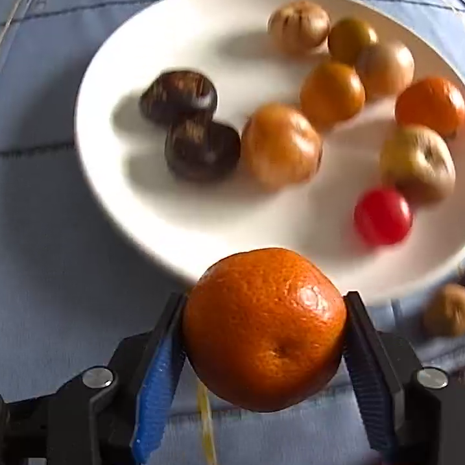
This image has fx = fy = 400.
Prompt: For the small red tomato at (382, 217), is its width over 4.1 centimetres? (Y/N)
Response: N

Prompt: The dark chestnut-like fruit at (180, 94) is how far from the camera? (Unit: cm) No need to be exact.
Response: 22 centimetres

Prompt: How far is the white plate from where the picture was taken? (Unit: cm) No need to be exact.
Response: 27 centimetres

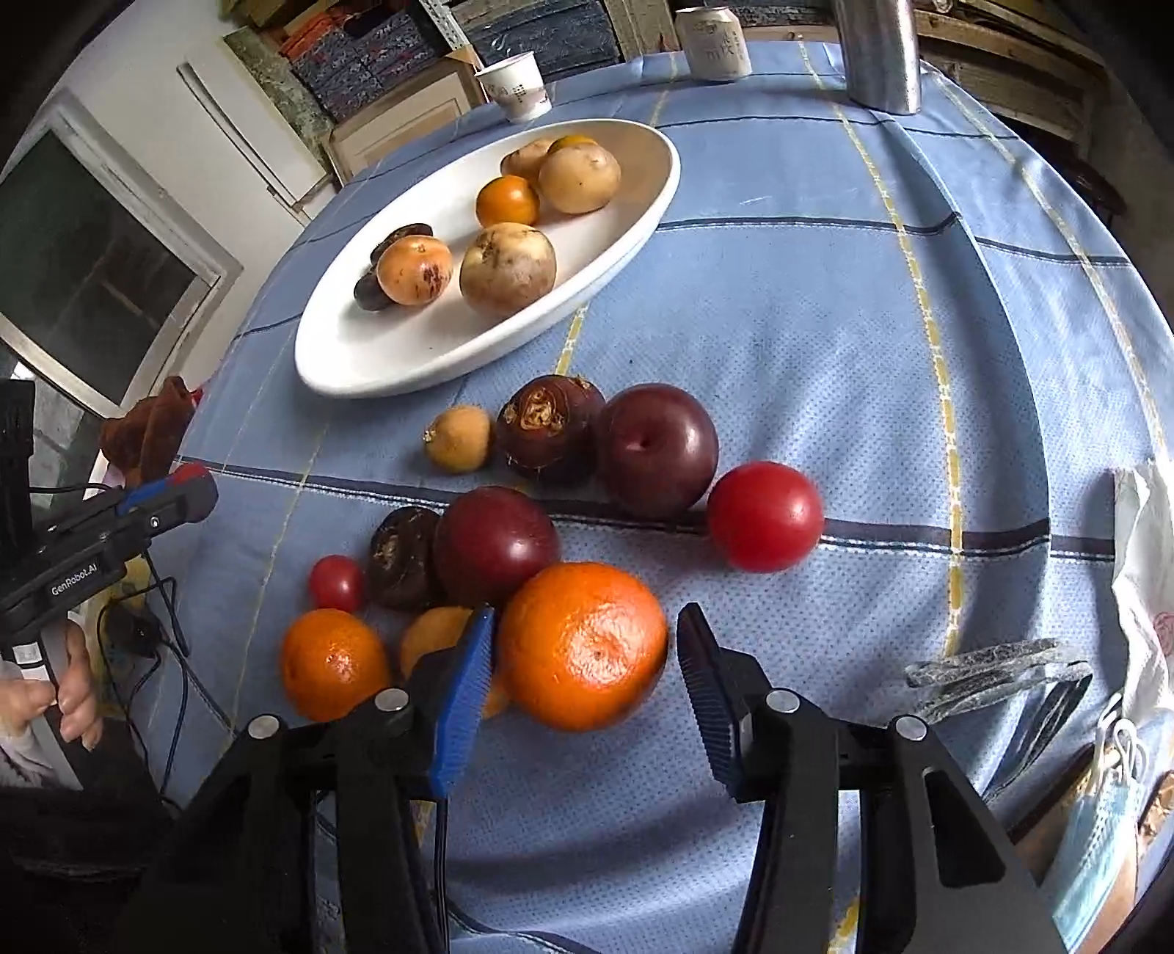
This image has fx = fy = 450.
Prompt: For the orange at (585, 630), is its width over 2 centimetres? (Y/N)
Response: Y

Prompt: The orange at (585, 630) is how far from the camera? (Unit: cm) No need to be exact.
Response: 10 centimetres

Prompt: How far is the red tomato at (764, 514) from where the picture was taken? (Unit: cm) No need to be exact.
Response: 11 centimetres

